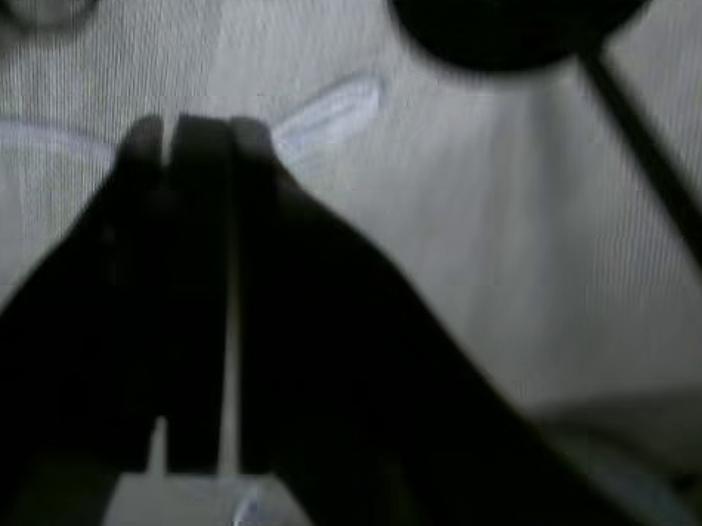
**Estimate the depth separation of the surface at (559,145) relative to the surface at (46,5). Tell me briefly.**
Looks like 0.200 m.

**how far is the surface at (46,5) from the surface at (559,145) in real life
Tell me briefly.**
Around 0.480 m, point to point.

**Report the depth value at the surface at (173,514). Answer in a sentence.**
The depth is 1.307 m.

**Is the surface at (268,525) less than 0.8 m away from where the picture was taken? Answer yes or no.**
no

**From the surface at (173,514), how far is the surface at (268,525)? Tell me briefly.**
About 0.165 m.

